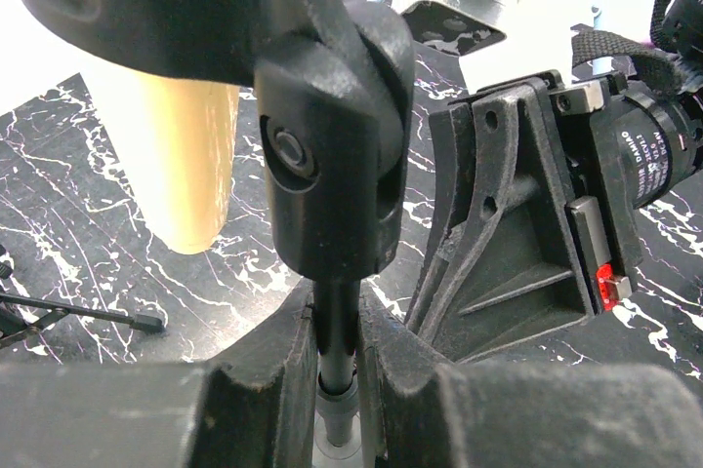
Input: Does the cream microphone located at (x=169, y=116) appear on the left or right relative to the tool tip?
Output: Left.
